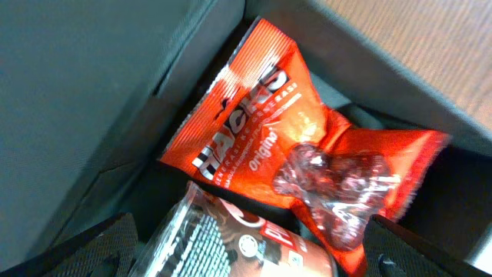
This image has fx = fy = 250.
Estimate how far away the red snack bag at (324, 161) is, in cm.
14.9
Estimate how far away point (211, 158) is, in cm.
16.0
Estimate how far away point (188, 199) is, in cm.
12.8
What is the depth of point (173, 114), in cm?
15.3
